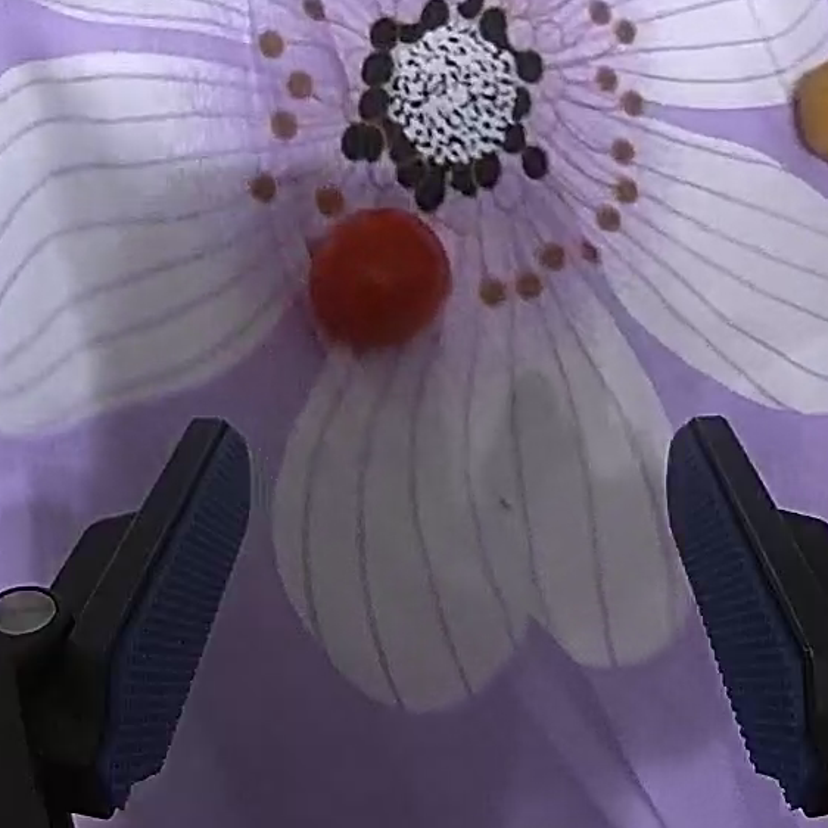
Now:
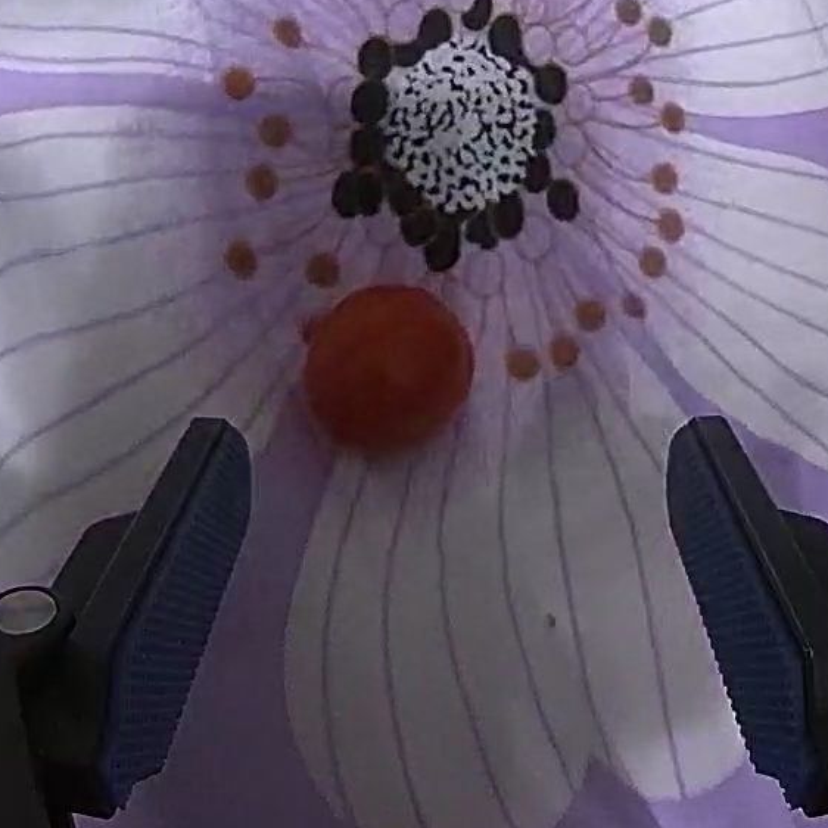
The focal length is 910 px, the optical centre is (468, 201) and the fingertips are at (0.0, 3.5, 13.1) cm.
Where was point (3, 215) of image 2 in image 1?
[69, 132]
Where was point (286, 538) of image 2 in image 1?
[281, 409]
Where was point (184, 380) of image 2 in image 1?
[209, 274]
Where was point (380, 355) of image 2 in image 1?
[372, 271]
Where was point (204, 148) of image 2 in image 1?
[239, 94]
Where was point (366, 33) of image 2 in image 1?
[378, 13]
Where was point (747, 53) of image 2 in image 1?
[702, 55]
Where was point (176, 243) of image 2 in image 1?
[209, 169]
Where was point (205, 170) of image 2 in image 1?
[239, 112]
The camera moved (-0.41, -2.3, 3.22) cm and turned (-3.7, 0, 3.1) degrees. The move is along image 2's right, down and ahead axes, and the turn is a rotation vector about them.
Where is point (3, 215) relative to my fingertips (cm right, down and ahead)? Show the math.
Same point in image 1: (69, 132)
Lens distortion: significant, but it mostly cancels in the depth
Corrected for the turn = (69, 132) rotated by (3.7, 0, -3.1) degrees = (62, 94)
Disparity in y = 94 - 215 = -121 px
Pixels from centre = 94 - 201 = -107 px
Depth = (focal length * move down - pixels from centre * move ahead) / disparity = (910 * (-2.3) - (-107) * 3.22) / (-121) = (-2093 - (-344.54)) / (-121) = -1748.46 / (-121) = 14.5 cm
Right of the camera ≈ -8.2 cm
Down from the camera ≈ 0.2 cm
Offset = (right, down, depth) - fingertips = (-8.2, 0.2, 14.5) - (0.0, 3.5, 13.1) = (-8.2, -3.3, 1.4) cm
Between the fingers? no
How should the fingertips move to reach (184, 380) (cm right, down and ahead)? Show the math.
Same point in image 1: (209, 274)
Lens distortion: small
Corrected for the turn = (209, 274) rotated by (3.7, 0, -3.1) degrees = (213, 229)
Disparity in y = 229 - 380 = -151 px
Pixels from centre = 229 - 201 = 28 px
Depth = (focal length * move down - pixels from centre * move ahead) / disparity = (910 * (-2.3) - 28 * 3.22) / (-151) = (-2093 - 90.16) / (-151) = -2183.16 / (-151) = 14.5 cm
Right of the camera ≈ -4.7 cm
Down from the camera ≈ 3.0 cm
Offset = (right, down, depth) - fingertips = (-4.7, 3.0, 14.5) - (0.0, 3.5, 13.1) = (-4.7, -0.5, 1.4) cm
Between the fingers? maybe
